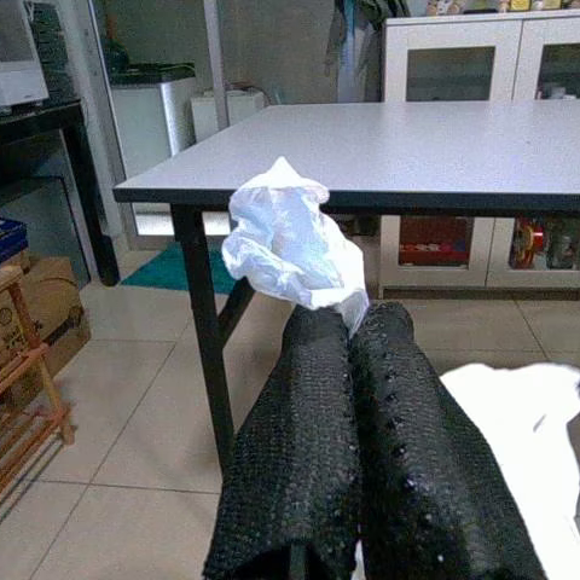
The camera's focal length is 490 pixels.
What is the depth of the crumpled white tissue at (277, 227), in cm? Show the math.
Physical size ≈ 3.1 cm
Edge pixels: (230, 204), (363, 271)
Size in pixels = √((363 − 230)² + (271 − 204)²) = 149 px
Depth = focal length × physical size ÷ size in pixels = 490 × 3.1 ÷ 149 = 10.2 cm
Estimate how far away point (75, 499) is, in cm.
99.6
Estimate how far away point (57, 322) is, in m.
1.355
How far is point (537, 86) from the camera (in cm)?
136.1
